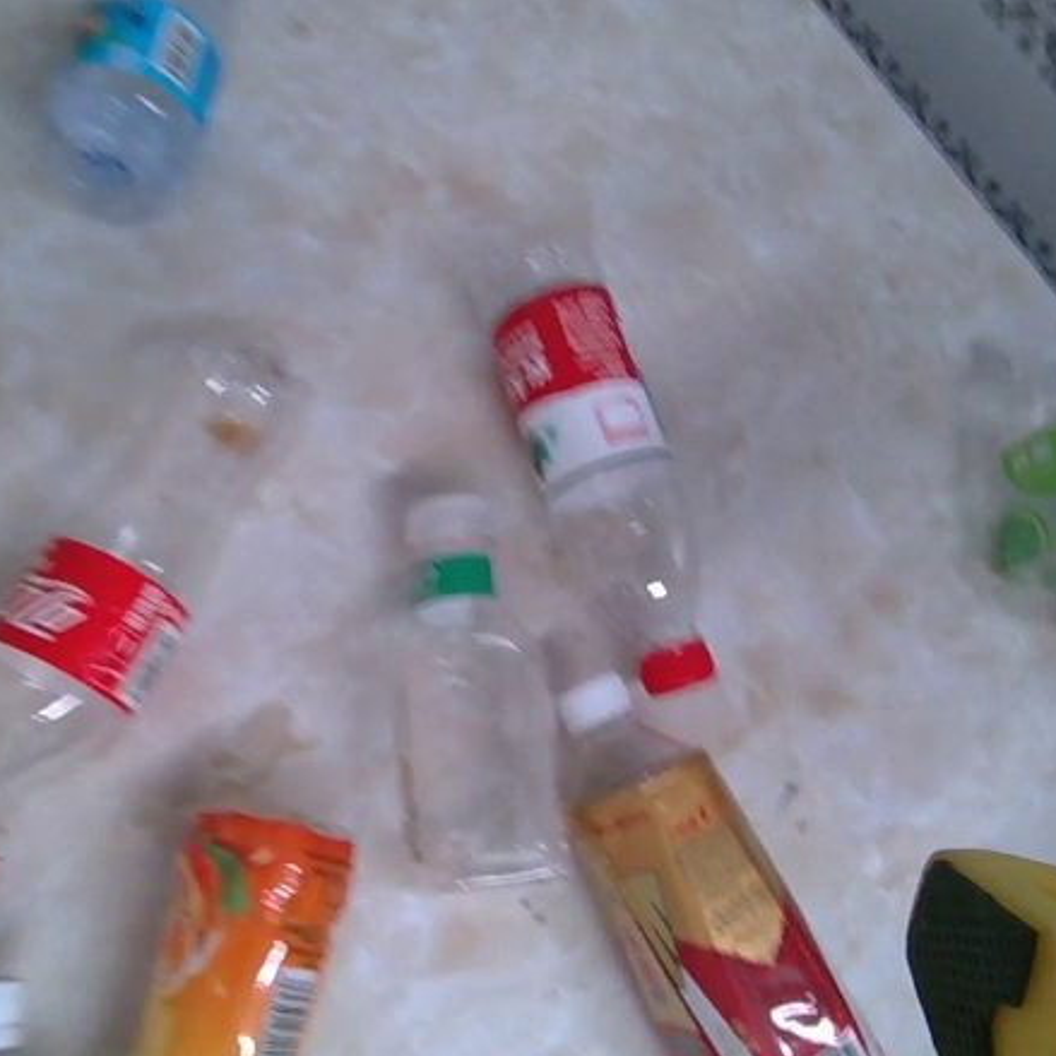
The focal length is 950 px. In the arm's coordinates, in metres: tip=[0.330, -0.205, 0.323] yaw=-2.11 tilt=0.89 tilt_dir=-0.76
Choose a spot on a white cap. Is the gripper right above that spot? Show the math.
White cap: pixel (604, 698)
Spot straight below the gripper: (243, 929)
Error right in the picture ≈ 0.140 m
Error up in the picture ≈ 0.092 m
Picture right, in the arm's axes = (cos(yaw), sin(yaw)) = (cos(-2.11), sin(-2.11)) = (-0.513, -0.858)
Picture up, in the arm's axes = (-sin(yaw), cos(yaw)) = (0.858, -0.513)
Move = error right * picture right + error up * picture up = 0.140 * (-0.513, -0.858) + 0.092 * (0.858, -0.513) = (0.007, -0.167) m
Target = tip + move = (0.330, -0.205) + (0.007, -0.167) = (0.337, -0.372) m
Length of the move = sqrt(0.007^2 + (-0.167)^2) = 0.167 m
Lined up (within 0.02 m)? 0.167 >= 0.02, so no
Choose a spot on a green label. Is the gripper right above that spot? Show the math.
Green label: pixel (465, 573)
Spot straight below the gripper: (243, 929)
Error right in the picture ≈ 0.080 m
Error up in the picture ≈ 0.140 m
Picture right, in the arm's axes = (cos(yaw), sin(yaw)) = (cos(-2.11), sin(-2.11)) = (-0.513, -0.858)
Picture up, in the arm's axes = (-sin(yaw), cos(yaw)) = (0.858, -0.513)
Move = error right * picture right + error up * picture up = 0.080 * (-0.513, -0.858) + 0.140 * (0.858, -0.513) = (0.079, -0.140) m
Target = tip + move = (0.330, -0.205) + (0.079, -0.140) = (0.409, -0.345) m
Length of the move = sqrt(0.079^2 + (-0.140)^2) = 0.161 m
Lined up (within 0.02 m)? 0.161 >= 0.02, so no
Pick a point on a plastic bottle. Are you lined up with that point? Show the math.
Plastic bottle: pixel (133, 97)
Spot straight below the gripper: (243, 929)
Error right in the picture ≈ -0.081 m
Error up in the picture ≈ 0.341 m
Picture right, in the arm's axes = (cos(yaw), sin(yaw)) = (cos(-2.11), sin(-2.11)) = (-0.513, -0.858)
Picture up, in the arm's axes = (-sin(yaw), cos(yaw)) = (0.858, -0.513)
Move = error right * picture right + error up * picture up = -0.081 * (-0.513, -0.858) + 0.341 * (0.858, -0.513) = (0.334, -0.105) m
Target = tip + move = (0.330, -0.205) + (0.334, -0.105) = (0.664, -0.310) m
Length of the move = sqrt(0.334^2 + (-0.105)^2) = 0.350 m
Lined up (within 0.02 m)? 0.350 >= 0.02, so no
